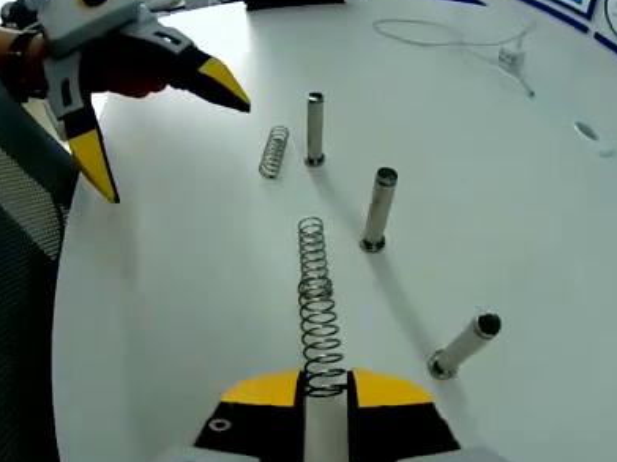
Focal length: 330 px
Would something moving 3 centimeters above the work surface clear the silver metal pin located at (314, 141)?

No.

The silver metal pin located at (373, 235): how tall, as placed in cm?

5.8 centimeters.

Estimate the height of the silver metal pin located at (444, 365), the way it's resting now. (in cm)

5.8 centimeters.

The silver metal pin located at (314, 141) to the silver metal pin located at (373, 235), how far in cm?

8.9 centimeters.

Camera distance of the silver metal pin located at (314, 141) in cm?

24.3 centimeters.

